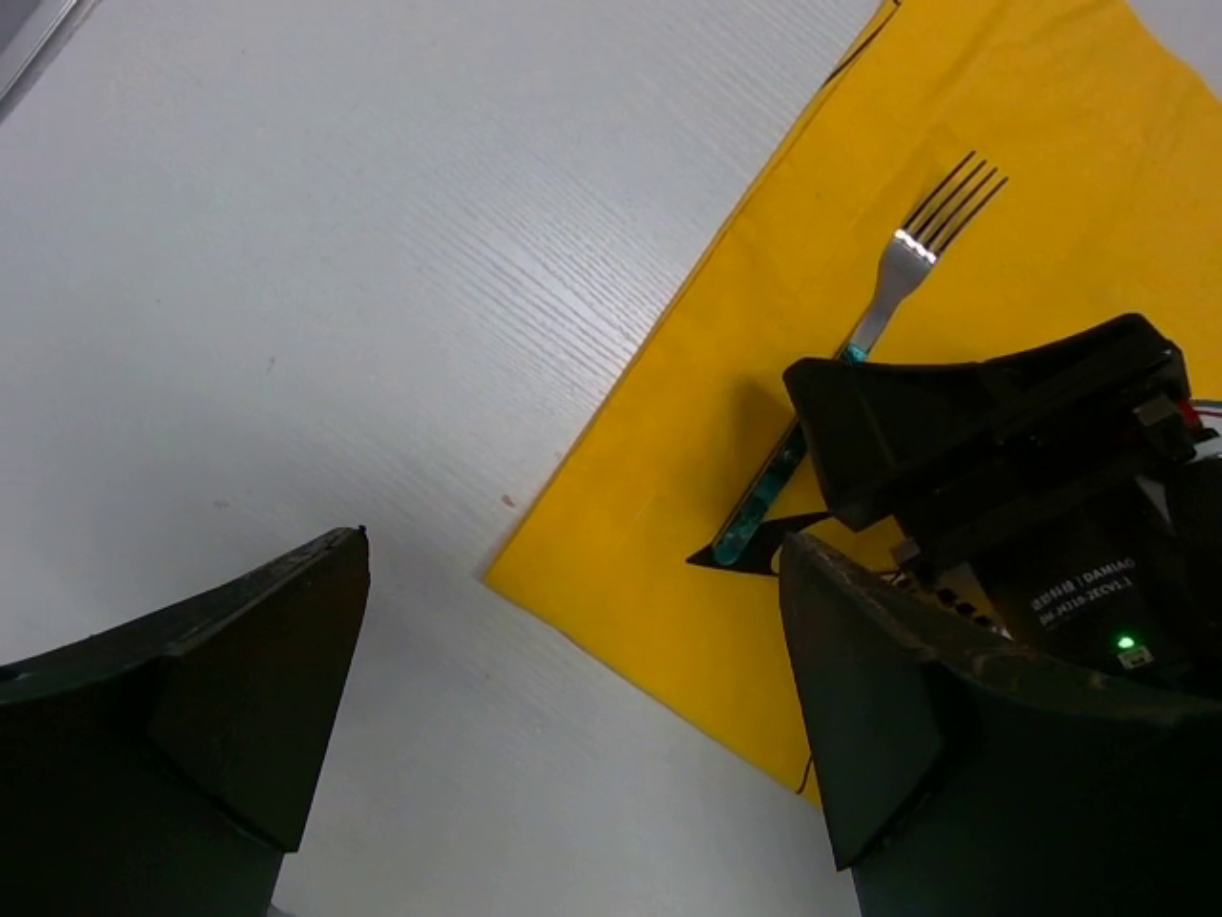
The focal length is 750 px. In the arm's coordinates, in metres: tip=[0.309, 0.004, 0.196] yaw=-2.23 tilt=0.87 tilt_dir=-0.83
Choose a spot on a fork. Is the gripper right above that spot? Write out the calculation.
Fork: pixel (961, 195)
Where the gripper would land: (507, 491)
Gap right in the image ≈ 0.210 m
Gap up in the image ≈ 0.137 m
Image right, in the arm's axes = (cos(yaw), sin(yaw)) = (cos(-2.23), sin(-2.23)) = (-0.612, -0.790)
Image up, in the arm's axes = (-sin(yaw), cos(yaw)) = (0.790, -0.612)
Move = gap right × image right + gap up × image up = 0.210 × (-0.612, -0.790) + 0.137 × (0.790, -0.612) = (-0.020, -0.250) m
New position = tip + move = (0.309, 0.004) + (-0.020, -0.250) = (0.289, -0.246) m
Length of the move = √((-0.020)² + (-0.250)²) = 0.251 m
Lined up (within 0.02 m)? 0.251 ≥ 0.02, so no
